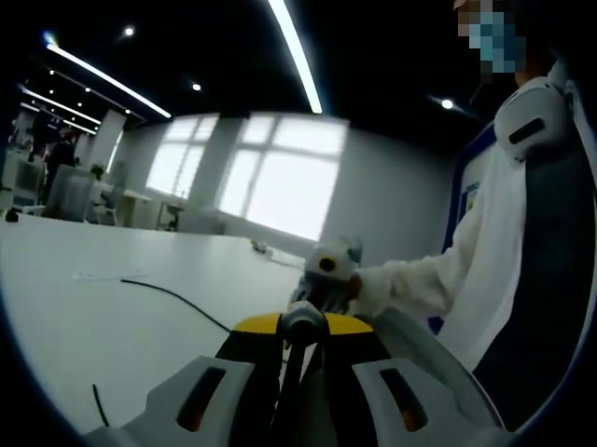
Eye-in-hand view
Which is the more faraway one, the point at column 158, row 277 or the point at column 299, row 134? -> point at column 299, row 134
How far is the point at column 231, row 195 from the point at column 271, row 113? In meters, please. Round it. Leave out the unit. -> 1.4
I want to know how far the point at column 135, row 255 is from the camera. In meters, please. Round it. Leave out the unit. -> 0.6
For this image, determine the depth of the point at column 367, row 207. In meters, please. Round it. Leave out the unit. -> 2.3
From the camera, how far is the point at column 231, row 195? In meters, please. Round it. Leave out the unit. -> 2.7
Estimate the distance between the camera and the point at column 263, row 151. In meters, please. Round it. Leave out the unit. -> 2.7
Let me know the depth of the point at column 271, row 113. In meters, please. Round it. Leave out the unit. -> 2.7
